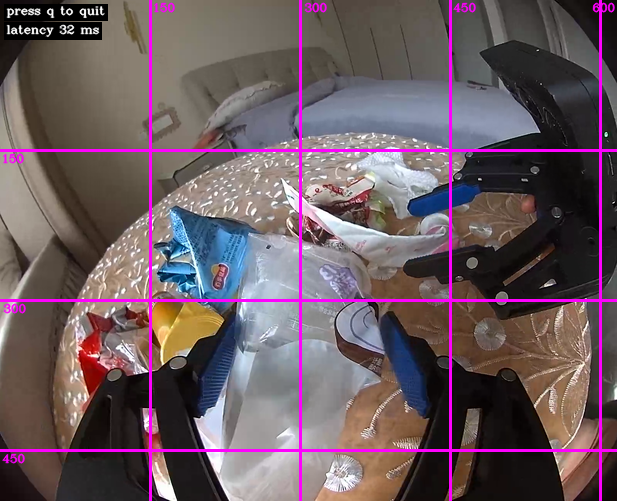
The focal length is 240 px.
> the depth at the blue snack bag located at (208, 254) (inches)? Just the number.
6.6
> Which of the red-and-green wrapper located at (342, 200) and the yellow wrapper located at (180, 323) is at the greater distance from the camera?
red-and-green wrapper
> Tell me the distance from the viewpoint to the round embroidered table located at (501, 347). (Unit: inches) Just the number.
4.2
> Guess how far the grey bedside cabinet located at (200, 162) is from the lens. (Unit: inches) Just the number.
51.3
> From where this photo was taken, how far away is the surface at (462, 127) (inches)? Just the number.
24.1
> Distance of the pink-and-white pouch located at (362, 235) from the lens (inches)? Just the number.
5.4
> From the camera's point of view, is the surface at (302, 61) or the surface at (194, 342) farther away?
surface at (302, 61)
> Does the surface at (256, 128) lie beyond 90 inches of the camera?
no
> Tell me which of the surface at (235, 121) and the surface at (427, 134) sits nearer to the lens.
surface at (427, 134)
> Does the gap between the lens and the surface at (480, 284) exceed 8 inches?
no
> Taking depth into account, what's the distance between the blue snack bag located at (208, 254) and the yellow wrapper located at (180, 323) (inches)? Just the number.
2.4
